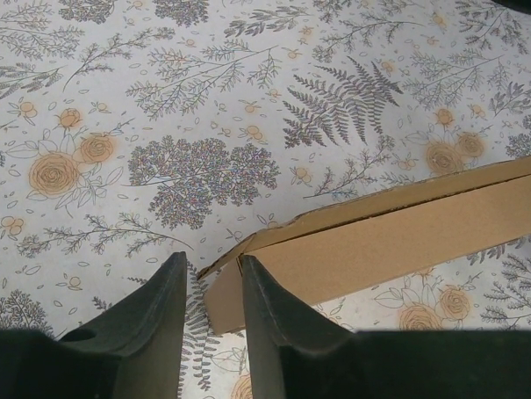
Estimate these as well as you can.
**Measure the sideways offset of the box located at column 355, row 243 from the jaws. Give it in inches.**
Roughly 2.6 in right for the box.

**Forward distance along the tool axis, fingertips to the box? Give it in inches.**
Close to 0.9 in.

